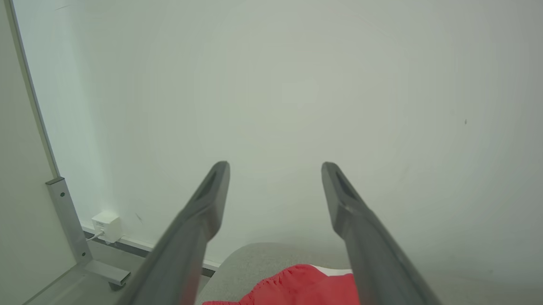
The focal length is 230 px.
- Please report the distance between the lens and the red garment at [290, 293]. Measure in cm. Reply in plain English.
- It's 29 cm away.
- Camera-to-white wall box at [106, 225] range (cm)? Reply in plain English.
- 76 cm.
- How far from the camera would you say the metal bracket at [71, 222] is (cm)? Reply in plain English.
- Roughly 64 cm.
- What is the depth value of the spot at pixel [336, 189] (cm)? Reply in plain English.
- Estimated at 9 cm.
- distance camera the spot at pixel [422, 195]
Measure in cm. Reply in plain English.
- I'd say 50 cm.
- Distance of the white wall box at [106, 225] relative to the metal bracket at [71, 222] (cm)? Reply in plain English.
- They're about 13 cm apart.
